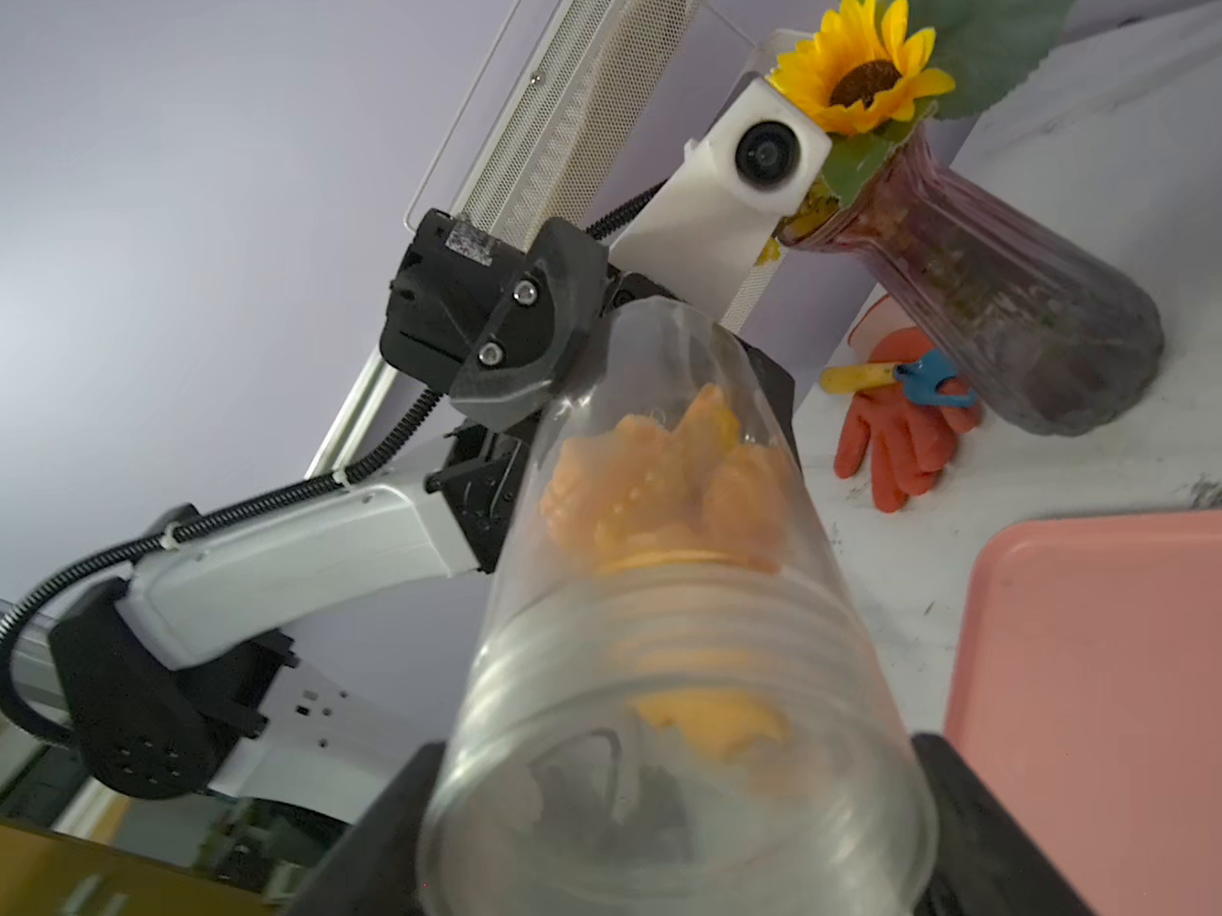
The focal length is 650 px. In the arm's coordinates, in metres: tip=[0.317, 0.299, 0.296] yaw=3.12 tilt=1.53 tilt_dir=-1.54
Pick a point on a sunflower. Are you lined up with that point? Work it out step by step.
Sunflower: at (861, 74)
Spot straight below the gripper: (678, 773)
Offset right in the picture: about 0.101 m
Offset up in the picture: about 0.281 m
Picture right, in the arm's axes = (cos(yaw), sin(yaw)) = (cos(3.12), sin(3.12)) = (-1.000, 0.022)
Picture up, in the arm's axes = (-sin(yaw), cos(yaw)) = (-0.022, -1.000)
Move = offset right * picture right + offset up * picture up = 0.101 * (-1.000, 0.022) + 0.281 * (-0.022, -1.000) = (-0.107, -0.279) m
Goal = tip + move = (0.317, 0.299) + (-0.107, -0.279) = (0.210, 0.020) m
Length of the move = sqrt((-0.107)^2 + (-0.279)^2) = 0.299 m
Lined up (within 0.02 m)? 0.299 >= 0.02, so no
